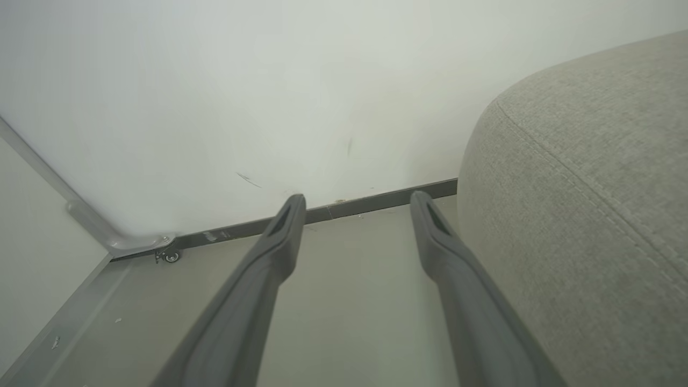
closer one? the floor at x=333, y=300 / the spot at x=619, y=81
the spot at x=619, y=81
Could you work out the distance between the wall at x=269, y=80 and the floor at x=333, y=300 in centimetres?
44.2cm
Please report the distance between the lens and the wall at x=269, y=80. Measure in centimetres.
49.3cm
How far does the camera sit from the spot at x=400, y=365 in centimetres?
41.9cm
